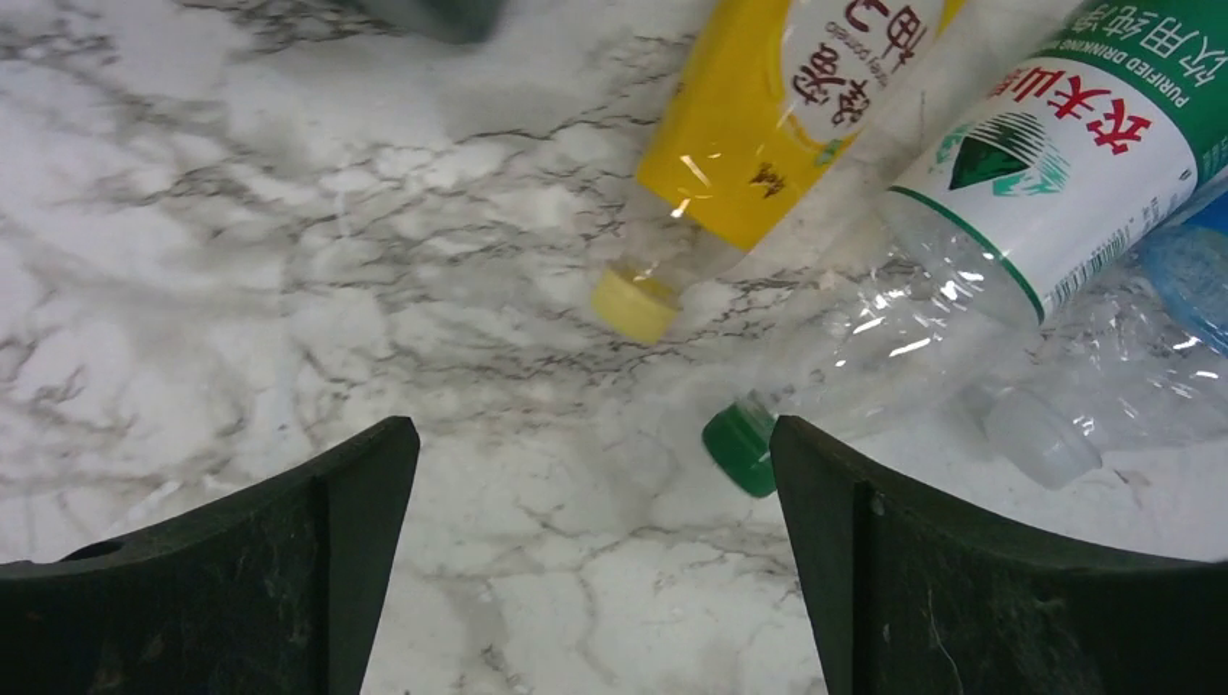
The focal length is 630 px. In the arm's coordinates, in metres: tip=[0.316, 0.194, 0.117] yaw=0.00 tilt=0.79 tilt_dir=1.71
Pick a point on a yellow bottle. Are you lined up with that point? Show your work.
Yellow bottle: at (795, 64)
Going straight down, the gripper lands at: (634, 372)
Gap right in the image ≈ 0.051 m
Gap up in the image ≈ 0.095 m
Image right, in the arm's axes = (cos(yaw), sin(yaw)) = (cos(0.00), sin(0.00)) = (1.000, 0.000)
Image up, in the arm's axes = (-sin(yaw), cos(yaw)) = (0.000, 1.000)
Move = gap right × image right + gap up × image up = 0.051 × (1.000, 0.000) + 0.095 × (0.000, 1.000) = (0.051, 0.095) m
Goal = tip + move = (0.316, 0.194) + (0.051, 0.095) = (0.367, 0.289) m
Distance to move = √(0.051² + 0.095²) = 0.108 m
Lined up (within 0.02 m)? 0.108 ≥ 0.02, so no
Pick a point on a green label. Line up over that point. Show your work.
Green label: at (1153, 42)
Going straight down, the gripper lands at: (634, 372)
Gap right in the image ≈ 0.143 m
Gap up in the image ≈ 0.097 m
Image right, in the arm's axes = (cos(yaw), sin(yaw)) = (cos(0.00), sin(0.00)) = (1.000, 0.000)
Image up, in the arm's axes = (-sin(yaw), cos(yaw)) = (0.000, 1.000)
Move = gap right × image right + gap up × image up = 0.143 × (1.000, 0.000) + 0.097 × (0.000, 1.000) = (0.143, 0.097) m
Goal = tip + move = (0.316, 0.194) + (0.143, 0.097) = (0.459, 0.291) m
Distance to move = √(0.143² + 0.097²) = 0.173 m
Already lined up (within 0.02 m)? 0.173 ≥ 0.02, so no
